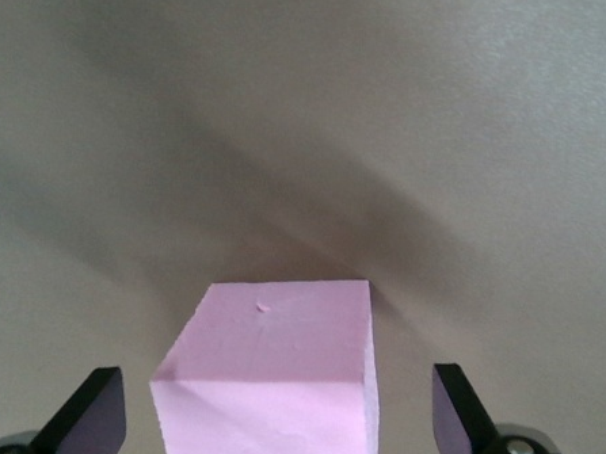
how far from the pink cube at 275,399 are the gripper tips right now about 2.1 cm
